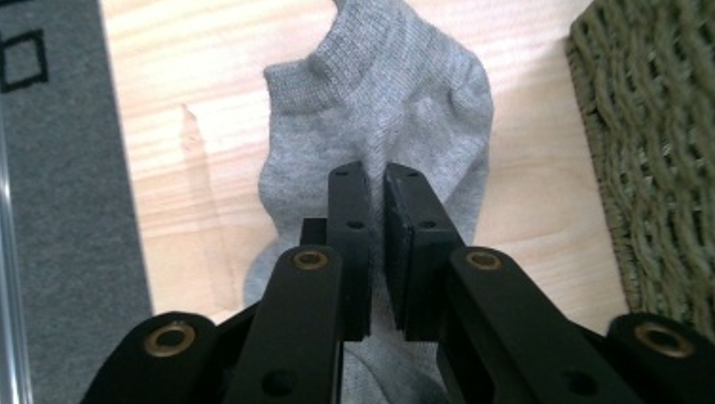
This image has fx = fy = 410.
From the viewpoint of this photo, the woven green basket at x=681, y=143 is 0.12m away.
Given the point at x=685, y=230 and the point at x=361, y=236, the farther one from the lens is the point at x=685, y=230.
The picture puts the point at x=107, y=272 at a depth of 0.81m.
